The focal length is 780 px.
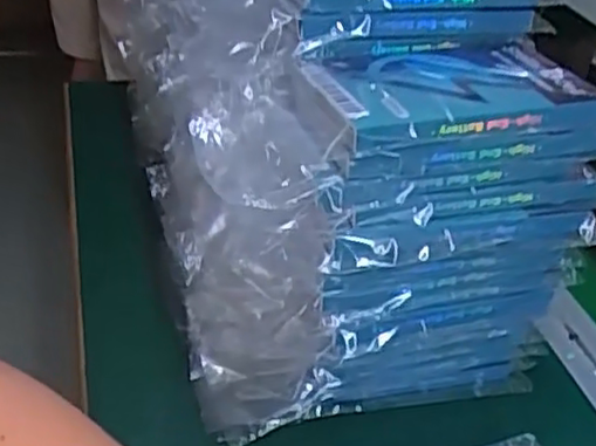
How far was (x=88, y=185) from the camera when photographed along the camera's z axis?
1.00 meters

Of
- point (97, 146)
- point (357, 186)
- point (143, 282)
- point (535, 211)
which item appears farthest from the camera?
point (143, 282)

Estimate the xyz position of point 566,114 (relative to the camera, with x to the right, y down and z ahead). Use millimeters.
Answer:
(121, -49, 358)

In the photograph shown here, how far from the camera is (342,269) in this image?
14.56 inches

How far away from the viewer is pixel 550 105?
1.170ft

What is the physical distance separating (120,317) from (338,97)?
0.82 meters

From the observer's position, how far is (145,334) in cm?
108.8

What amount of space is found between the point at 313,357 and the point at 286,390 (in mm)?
25

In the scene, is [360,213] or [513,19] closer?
[360,213]

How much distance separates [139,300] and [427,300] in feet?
2.40

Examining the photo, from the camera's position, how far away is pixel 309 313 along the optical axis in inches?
15.40

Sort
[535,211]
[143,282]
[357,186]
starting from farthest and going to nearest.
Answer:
[143,282]
[535,211]
[357,186]

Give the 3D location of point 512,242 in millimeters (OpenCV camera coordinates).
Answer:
(105, 10, 388)

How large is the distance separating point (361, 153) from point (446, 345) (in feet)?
0.51

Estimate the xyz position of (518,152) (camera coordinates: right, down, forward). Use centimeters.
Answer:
(10.2, -3.3, 36.6)

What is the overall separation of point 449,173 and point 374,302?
0.08 m

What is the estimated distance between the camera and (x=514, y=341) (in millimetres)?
457

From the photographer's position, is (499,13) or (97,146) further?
(97,146)

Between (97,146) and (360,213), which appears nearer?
(360,213)

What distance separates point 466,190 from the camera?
369mm

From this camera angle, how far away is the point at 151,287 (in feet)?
3.50

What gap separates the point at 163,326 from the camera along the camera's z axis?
1.07 m
